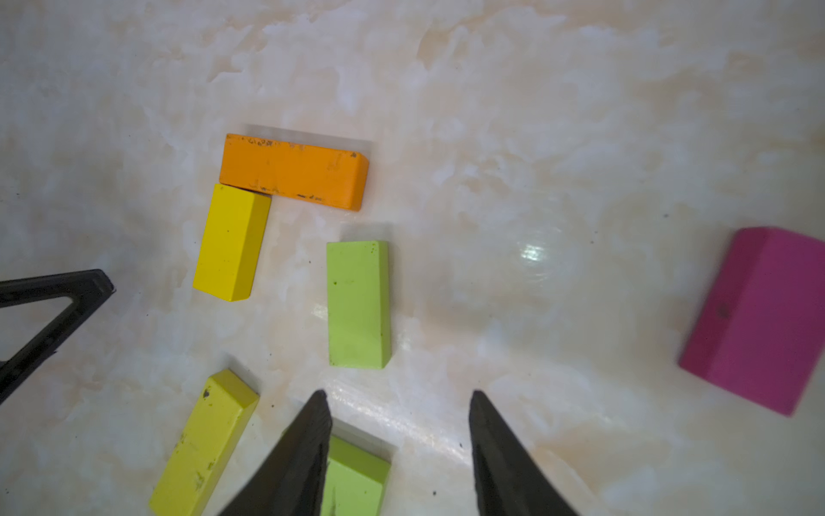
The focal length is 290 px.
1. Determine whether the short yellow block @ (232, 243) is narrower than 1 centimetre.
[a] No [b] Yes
a
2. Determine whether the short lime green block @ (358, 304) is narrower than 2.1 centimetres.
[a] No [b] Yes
a
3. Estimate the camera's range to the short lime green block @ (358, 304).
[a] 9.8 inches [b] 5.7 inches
b
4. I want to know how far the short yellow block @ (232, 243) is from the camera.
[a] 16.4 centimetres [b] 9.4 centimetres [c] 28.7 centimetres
a
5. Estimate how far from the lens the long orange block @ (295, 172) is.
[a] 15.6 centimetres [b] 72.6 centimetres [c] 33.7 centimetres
a
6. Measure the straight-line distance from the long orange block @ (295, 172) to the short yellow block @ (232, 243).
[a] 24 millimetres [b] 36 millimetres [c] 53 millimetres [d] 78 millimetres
c
